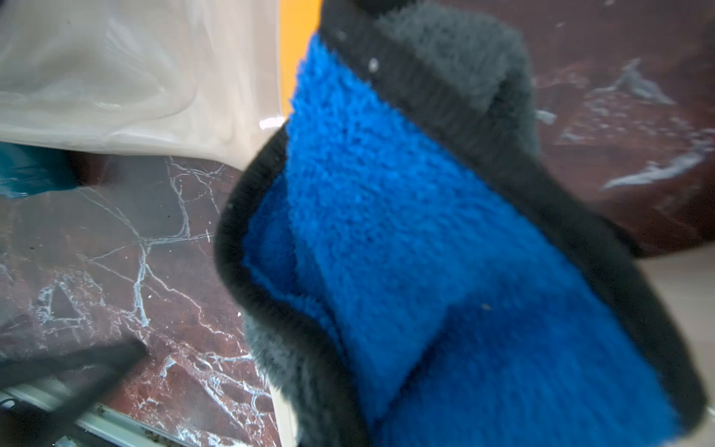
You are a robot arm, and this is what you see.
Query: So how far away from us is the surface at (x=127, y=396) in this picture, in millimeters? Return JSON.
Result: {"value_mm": 265}
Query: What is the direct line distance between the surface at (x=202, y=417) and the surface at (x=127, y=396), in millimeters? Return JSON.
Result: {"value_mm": 98}
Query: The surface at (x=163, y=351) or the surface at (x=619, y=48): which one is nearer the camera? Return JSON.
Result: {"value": "surface at (x=619, y=48)"}
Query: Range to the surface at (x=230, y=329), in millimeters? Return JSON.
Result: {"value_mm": 201}
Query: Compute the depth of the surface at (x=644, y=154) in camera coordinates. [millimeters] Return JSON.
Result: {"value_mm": 109}
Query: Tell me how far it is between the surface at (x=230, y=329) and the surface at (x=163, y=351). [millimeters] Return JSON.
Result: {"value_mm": 87}
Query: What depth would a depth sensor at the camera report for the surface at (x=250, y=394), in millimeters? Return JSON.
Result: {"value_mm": 213}
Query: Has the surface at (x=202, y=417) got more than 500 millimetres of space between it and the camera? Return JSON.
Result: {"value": false}
